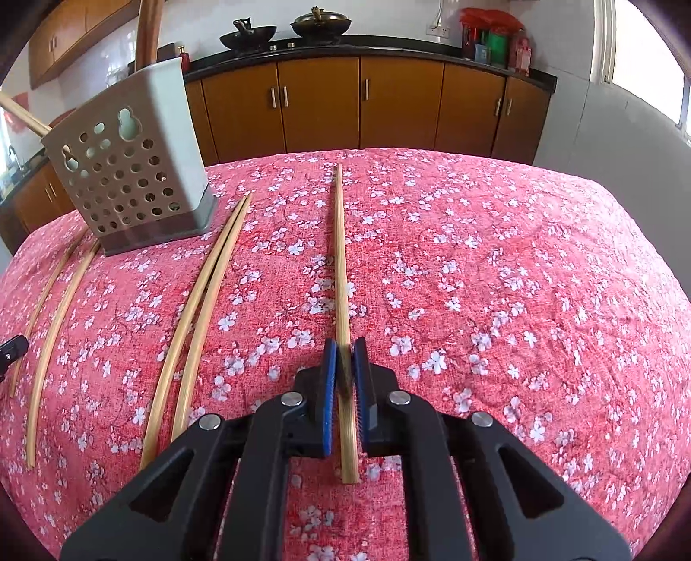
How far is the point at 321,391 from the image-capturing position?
0.083m

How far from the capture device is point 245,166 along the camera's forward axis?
0.278 m

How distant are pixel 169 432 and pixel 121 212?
0.182 m

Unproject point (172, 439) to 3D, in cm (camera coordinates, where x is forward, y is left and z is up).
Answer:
(9.4, 8.5, -7.9)

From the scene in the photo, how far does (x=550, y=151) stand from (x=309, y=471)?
1.895 meters

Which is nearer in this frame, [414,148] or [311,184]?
[311,184]

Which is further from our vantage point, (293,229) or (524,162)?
(524,162)

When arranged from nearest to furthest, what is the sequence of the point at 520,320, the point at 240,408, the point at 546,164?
1. the point at 240,408
2. the point at 520,320
3. the point at 546,164

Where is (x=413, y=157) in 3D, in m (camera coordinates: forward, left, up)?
(0.291, -0.083, 0.149)

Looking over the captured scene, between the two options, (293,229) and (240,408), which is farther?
(293,229)

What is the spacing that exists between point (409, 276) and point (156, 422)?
0.570ft

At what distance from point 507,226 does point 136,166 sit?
309 mm

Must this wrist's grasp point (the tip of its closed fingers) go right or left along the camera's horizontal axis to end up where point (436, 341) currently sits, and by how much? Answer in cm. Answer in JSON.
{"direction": "right", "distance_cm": 4.9}

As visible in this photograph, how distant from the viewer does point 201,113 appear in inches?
39.93

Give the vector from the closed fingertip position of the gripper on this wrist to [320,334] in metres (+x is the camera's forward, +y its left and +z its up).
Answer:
(0.012, 0.014, 0.008)

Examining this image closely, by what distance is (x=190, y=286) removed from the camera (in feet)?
0.531

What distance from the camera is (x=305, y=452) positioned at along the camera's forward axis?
0.063 metres

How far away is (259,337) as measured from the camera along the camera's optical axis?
13.9 cm

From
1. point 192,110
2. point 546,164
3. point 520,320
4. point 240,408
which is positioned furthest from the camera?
point 546,164

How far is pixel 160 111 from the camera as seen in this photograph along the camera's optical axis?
0.116 m

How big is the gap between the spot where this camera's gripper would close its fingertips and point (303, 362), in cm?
2.3

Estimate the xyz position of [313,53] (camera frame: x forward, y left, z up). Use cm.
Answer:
(88.2, 14.3, 103.9)

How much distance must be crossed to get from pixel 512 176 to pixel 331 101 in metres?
1.127

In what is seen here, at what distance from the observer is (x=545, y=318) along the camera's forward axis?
0.462 feet

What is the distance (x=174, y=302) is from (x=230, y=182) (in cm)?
15.7

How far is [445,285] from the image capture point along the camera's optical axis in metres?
0.163

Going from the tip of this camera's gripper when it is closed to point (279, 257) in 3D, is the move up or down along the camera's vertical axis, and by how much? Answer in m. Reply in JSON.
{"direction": "up", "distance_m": 0.052}
